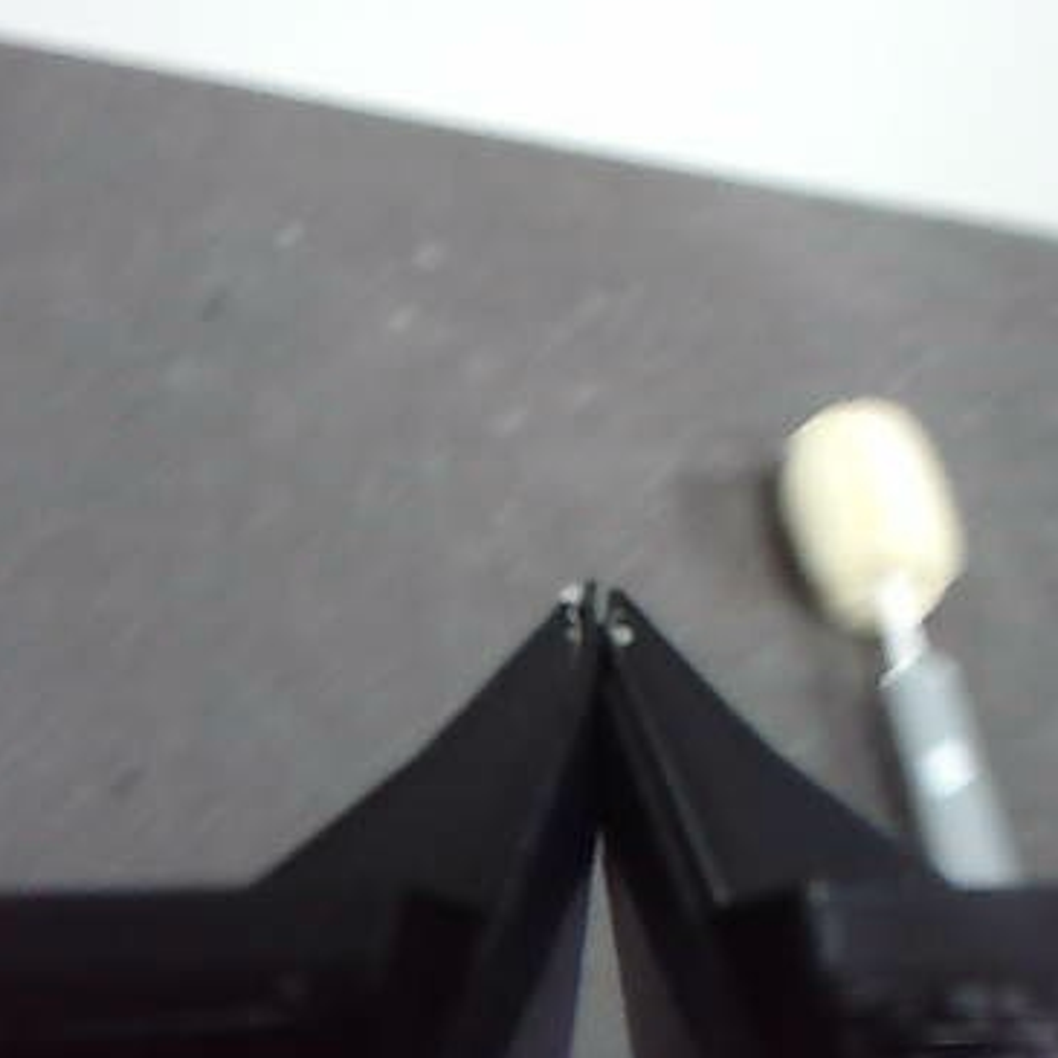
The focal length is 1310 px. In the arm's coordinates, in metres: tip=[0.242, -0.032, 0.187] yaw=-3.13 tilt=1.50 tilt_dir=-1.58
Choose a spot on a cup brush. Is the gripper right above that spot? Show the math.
Cup brush: pixel (879, 543)
Where the gripper would land: below the picture
Offset right in the picture ≈ 0.130 m
Offset up in the picture ≈ 0.261 m
Picture right, in the arm's axes = (cos(yaw), sin(yaw)) = (cos(-3.13), sin(-3.13)) = (-1.000, -0.012)
Picture up, in the arm's axes = (-sin(yaw), cos(yaw)) = (0.012, -1.000)
Move = offset right × picture right + offset up × picture up = 0.130 × (-1.000, -0.012) + 0.261 × (0.012, -1.000) = (-0.127, -0.263) m
Target = tip + move = (0.242, -0.032) + (-0.127, -0.263) = (0.115, -0.295) m
Length of the move = √((-0.127)² + (-0.263)²) = 0.292 m
Lined up (within 0.02 m)? 0.292 ≥ 0.02, so no
